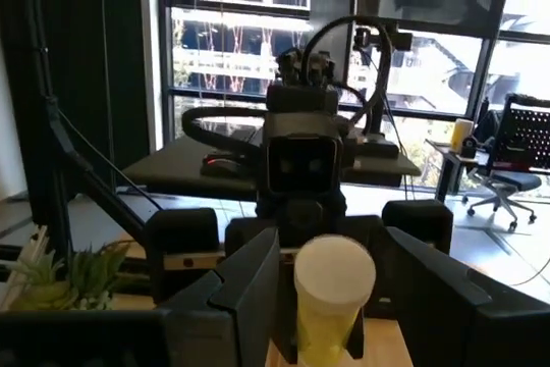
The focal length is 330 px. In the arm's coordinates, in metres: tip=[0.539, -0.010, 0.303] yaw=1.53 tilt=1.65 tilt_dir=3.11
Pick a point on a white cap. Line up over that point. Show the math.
White cap: pixel (333, 273)
Where the gripper would land: (335, 242)
Gap right in the picture ≈ -0.001 m
Gap up in the picture ≈ -0.010 m
Picture right, in the arm's axes = (cos(yaw), sin(yaw)) = (cos(1.53), sin(1.53)) = (0.041, 0.999)
Picture up, in the arm's axes = (-sin(yaw), cos(yaw)) = (-0.999, 0.041)
Move = gap right × picture right + gap up × picture up = -0.001 × (0.041, 0.999) + (-0.010) × (-0.999, 0.041) = (0.010, -0.001) m
Goal = tip + move = (0.539, -0.010) + (0.010, -0.001) = (0.549, -0.011) m
Distance to move = √(0.010² + (-0.001)²) = 0.010 m
Lined up already (within 0.02 m)? 0.010 < 0.02, so yes
